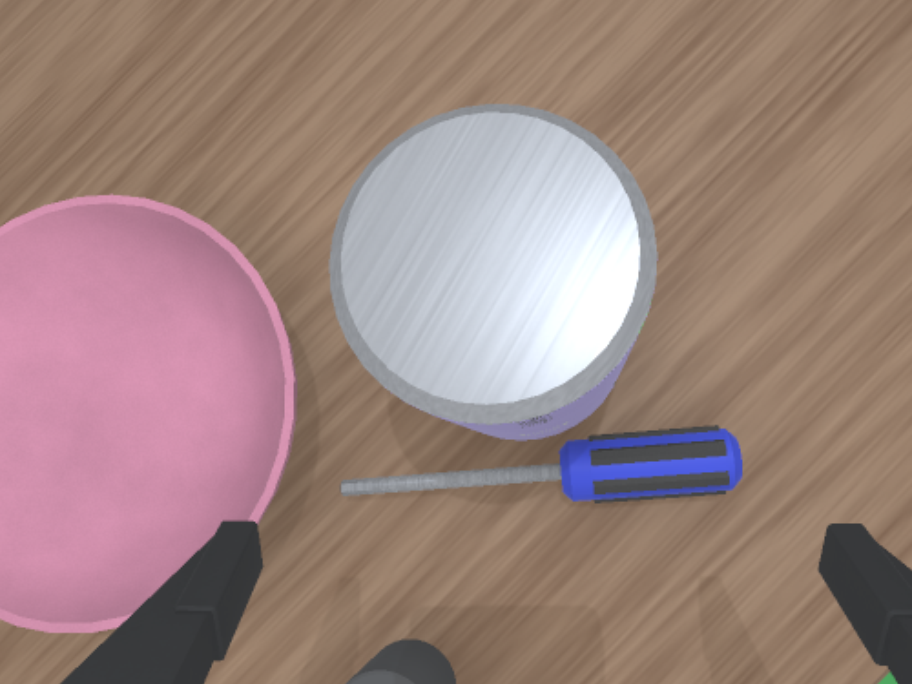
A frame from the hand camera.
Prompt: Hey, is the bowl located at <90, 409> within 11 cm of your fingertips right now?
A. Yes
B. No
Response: B. No

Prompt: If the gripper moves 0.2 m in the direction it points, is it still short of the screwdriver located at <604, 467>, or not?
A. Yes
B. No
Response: B. No

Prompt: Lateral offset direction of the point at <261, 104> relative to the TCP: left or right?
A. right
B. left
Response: B. left

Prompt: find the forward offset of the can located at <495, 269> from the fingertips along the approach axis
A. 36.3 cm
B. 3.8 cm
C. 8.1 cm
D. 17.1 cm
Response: B. 3.8 cm

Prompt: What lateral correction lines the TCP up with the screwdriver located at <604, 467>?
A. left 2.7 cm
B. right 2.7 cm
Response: B. right 2.7 cm

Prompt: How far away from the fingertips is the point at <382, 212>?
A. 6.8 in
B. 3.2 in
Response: B. 3.2 in

